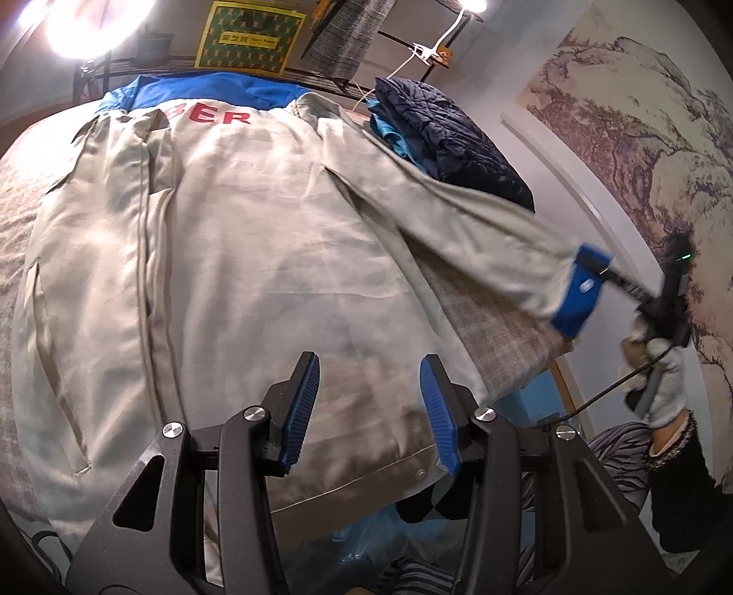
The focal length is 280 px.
Operator: Point column 464, row 335 — depth?
Robot: ~11.9 inches
Operator: Quick one: depth of point column 294, row 107?
Robot: ~15.3 inches
Operator: Camera-to-point column 566, row 211 range?
Robot: ~35.9 inches
Operator: Is point column 302, row 286 in excess of 5 inches from the lens? Return a boolean.
Robot: True
Operator: Could you estimate how far point column 380, row 318 is from the camera?
Robot: ~9.8 inches
Operator: Say how far point column 566, row 211 is from point column 294, row 107.
Robot: ~42.4 inches
Operator: From where this photo was taken, how far away is point column 343, row 133?
Robot: ~14.0 inches
Operator: Tell me if point column 409, row 71 is beyond 30 inches from the camera. Return a boolean.
Robot: True
